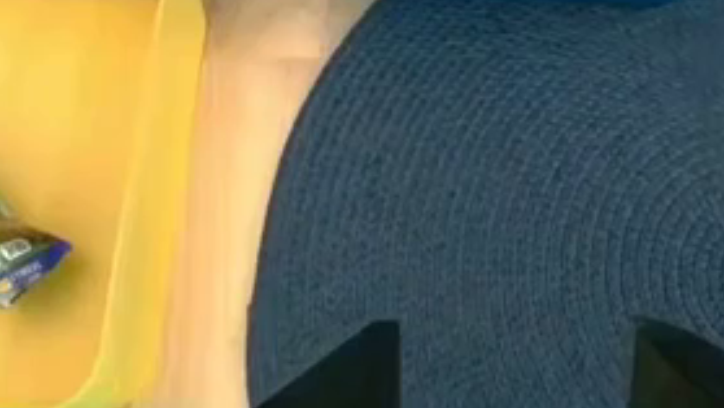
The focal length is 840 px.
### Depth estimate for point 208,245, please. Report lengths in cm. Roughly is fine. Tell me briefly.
Around 32 cm.

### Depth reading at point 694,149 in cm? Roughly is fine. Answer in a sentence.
It's roughly 32 cm from the lens.

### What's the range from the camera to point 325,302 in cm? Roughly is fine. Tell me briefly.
Close to 31 cm.

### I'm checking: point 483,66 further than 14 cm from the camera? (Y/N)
Y

